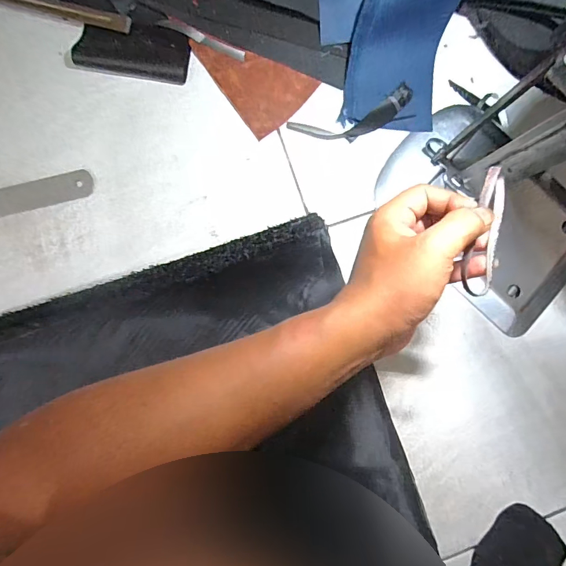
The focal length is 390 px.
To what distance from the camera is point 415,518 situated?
17.18 inches

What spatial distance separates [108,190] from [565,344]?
560mm

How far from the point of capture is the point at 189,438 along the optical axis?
0.200 meters

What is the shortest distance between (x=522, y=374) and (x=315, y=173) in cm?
34.0

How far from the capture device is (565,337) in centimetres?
46.4

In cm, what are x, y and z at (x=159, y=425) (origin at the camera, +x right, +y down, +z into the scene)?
(-6.2, 7.2, 19.7)

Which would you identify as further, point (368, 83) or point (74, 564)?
point (368, 83)

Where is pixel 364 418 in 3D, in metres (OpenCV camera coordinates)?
(0.091, 0.153, 0.438)

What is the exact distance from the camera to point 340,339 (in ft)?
0.761

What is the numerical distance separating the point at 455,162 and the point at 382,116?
99 mm

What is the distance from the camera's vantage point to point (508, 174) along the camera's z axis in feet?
1.234

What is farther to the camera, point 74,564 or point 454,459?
point 454,459

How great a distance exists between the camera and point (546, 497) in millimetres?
452

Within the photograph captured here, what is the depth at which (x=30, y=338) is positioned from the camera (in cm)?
41.2

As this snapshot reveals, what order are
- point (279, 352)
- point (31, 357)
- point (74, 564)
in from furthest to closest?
1. point (31, 357)
2. point (279, 352)
3. point (74, 564)

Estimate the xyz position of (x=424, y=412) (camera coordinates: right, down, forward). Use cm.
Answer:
(16.3, 14.9, 45.0)

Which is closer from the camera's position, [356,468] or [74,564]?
[74,564]

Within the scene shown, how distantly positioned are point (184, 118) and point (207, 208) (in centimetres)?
10.5

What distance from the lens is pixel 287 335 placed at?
0.745 feet

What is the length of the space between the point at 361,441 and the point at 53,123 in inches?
19.19

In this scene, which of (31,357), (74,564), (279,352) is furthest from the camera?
(31,357)

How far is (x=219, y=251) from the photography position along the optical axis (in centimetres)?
40.8

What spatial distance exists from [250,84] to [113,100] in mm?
154
